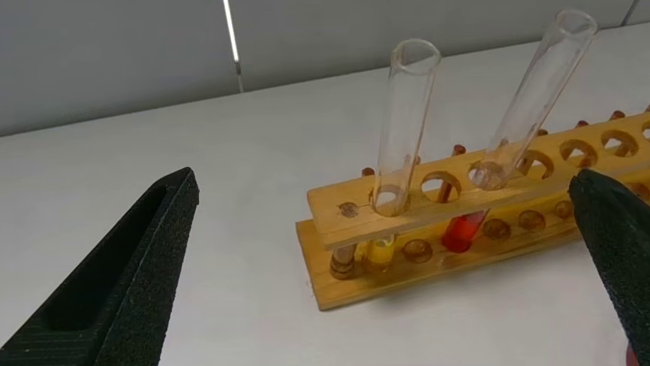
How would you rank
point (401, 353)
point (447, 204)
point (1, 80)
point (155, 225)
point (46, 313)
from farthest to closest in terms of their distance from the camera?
point (1, 80) > point (401, 353) > point (447, 204) > point (155, 225) > point (46, 313)

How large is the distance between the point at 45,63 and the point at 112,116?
6.9 cm

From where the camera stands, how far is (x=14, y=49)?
0.373 metres

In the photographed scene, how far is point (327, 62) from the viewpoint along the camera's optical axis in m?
0.463

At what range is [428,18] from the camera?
1.504ft

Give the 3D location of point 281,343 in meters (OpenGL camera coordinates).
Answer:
(-0.027, -0.102, -0.305)

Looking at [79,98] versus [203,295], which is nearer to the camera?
[203,295]

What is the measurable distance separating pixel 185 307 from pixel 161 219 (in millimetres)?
239

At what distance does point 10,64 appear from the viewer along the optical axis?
1.247 ft

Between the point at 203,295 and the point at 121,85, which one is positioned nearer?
the point at 203,295

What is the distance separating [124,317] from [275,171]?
30.9cm

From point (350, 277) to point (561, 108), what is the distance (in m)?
0.263

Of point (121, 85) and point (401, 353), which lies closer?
point (401, 353)

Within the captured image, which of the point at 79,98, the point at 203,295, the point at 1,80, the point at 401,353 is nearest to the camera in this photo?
the point at 401,353

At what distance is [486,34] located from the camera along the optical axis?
0.491m

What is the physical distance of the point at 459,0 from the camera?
45.3 cm

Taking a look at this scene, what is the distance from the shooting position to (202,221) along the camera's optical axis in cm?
36.2

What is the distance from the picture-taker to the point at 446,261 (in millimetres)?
325

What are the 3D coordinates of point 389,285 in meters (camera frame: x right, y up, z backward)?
(0.042, -0.067, -0.315)

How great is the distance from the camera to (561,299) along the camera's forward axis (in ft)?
1.061

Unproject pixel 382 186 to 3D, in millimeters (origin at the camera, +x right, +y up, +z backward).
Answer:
(29, -2, -243)

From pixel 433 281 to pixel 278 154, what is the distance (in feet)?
0.531

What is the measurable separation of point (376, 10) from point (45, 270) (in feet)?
1.109
